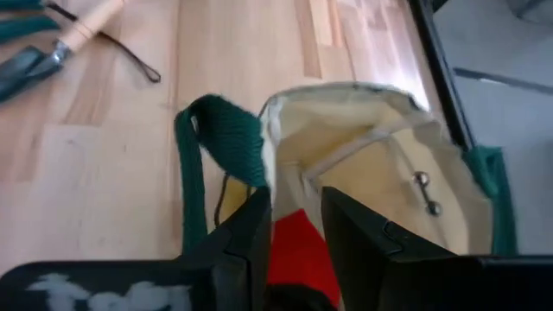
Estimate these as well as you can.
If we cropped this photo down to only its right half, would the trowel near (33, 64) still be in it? No
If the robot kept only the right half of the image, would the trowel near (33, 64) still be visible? No
